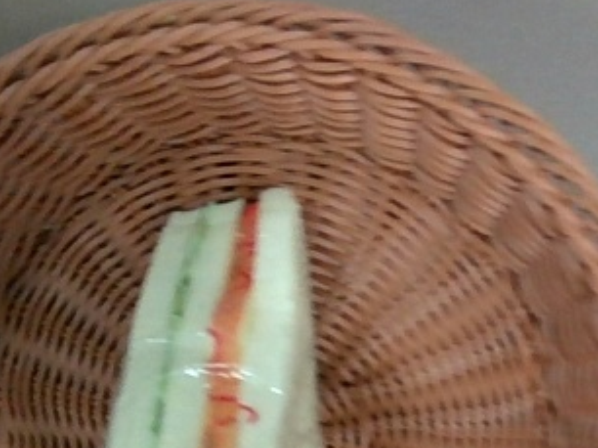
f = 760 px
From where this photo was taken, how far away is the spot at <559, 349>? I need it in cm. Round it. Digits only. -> 26
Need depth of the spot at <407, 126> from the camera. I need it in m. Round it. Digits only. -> 0.25
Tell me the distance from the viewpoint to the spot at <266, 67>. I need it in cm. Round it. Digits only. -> 26
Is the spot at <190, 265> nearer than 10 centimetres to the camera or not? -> No
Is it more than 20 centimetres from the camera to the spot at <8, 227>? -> Yes
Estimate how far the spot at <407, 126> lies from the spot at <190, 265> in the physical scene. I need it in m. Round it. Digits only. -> 0.08
